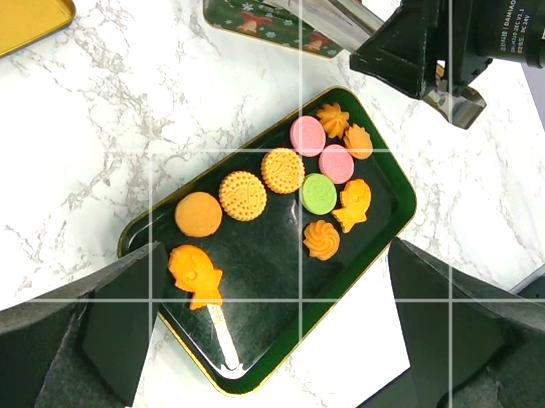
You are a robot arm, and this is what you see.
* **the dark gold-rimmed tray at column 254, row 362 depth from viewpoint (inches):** 14.4
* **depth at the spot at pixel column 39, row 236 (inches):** 12.1
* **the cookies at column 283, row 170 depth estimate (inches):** 15.8
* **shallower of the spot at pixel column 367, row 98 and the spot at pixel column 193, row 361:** spot at pixel column 193, row 361
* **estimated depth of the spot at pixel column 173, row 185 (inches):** 14.3
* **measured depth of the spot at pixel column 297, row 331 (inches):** 15.0
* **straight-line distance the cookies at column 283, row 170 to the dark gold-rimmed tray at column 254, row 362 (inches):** 7.4
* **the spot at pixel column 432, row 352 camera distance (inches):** 4.2
